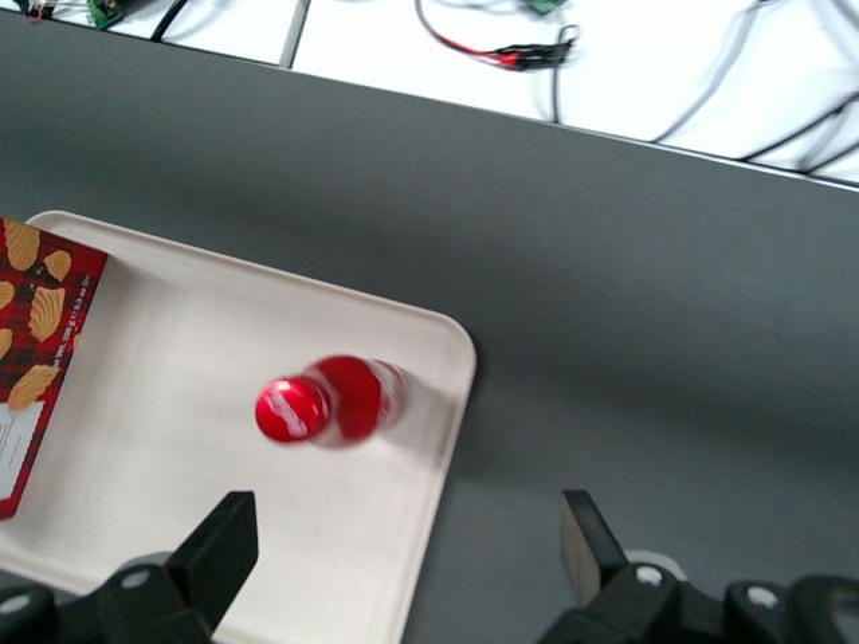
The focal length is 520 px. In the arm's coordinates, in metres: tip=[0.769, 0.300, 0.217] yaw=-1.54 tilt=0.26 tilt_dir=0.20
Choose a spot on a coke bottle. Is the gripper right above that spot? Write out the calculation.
Coke bottle: pixel (326, 403)
Going straight down, the gripper lands at: (439, 435)
Gap right in the image ~ -0.036 m
Gap up in the image ~ 0.028 m
Image right, in the arm's axes = (cos(yaw), sin(yaw)) = (cos(-1.54), sin(-1.54)) = (0.031, -1.000)
Image up, in the arm's axes = (-sin(yaw), cos(yaw)) = (1.000, 0.031)
Move = gap right * image right + gap up * image up = -0.036 * (0.031, -1.000) + 0.028 * (1.000, 0.031) = (0.027, 0.037) m
Target = tip + move = (0.769, 0.300) + (0.027, 0.037) = (0.796, 0.337) m
Distance to move = sqrt(0.027**2 + 0.037**2) = 0.046 m
Lined up (within 0.02 m)? 0.046 >= 0.02, so no
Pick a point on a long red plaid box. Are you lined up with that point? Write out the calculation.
Long red plaid box: pixel (35, 349)
Going straight down, the gripper lands at: (439, 435)
Gap right in the image ~ -0.288 m
Gap up in the image ~ 0.066 m
Image right, in the arm's axes = (cos(yaw), sin(yaw)) = (cos(-1.54), sin(-1.54)) = (0.031, -1.000)
Image up, in the arm's axes = (-sin(yaw), cos(yaw)) = (1.000, 0.031)
Move = gap right * image right + gap up * image up = -0.288 * (0.031, -1.000) + 0.066 * (1.000, 0.031) = (0.057, 0.290) m
Target = tip + move = (0.769, 0.300) + (0.057, 0.290) = (0.826, 0.590) m
Distance to move = sqrt(0.057**2 + 0.290**2) = 0.296 m
Lined up (within 0.02 m)? 0.296 >= 0.02, so no
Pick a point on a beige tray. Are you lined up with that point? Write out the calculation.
Beige tray: pixel (176, 403)
Going straight down, the gripper lands at: (439, 435)
Gap right in the image ~ -0.201 m
Gap up in the image ~ 0.026 m
Image right, in the arm's axes = (cos(yaw), sin(yaw)) = (cos(-1.54), sin(-1.54)) = (0.031, -1.000)
Image up, in the arm's axes = (-sin(yaw), cos(yaw)) = (1.000, 0.031)
Move = gap right * image right + gap up * image up = -0.201 * (0.031, -1.000) + 0.026 * (1.000, 0.031) = (0.020, 0.202) m
Target = tip + move = (0.769, 0.300) + (0.020, 0.202) = (0.789, 0.502) m
Distance to move = sqrt(0.020**2 + 0.202**2) = 0.203 m
Lined up (within 0.02 m)? 0.203 >= 0.02, so no
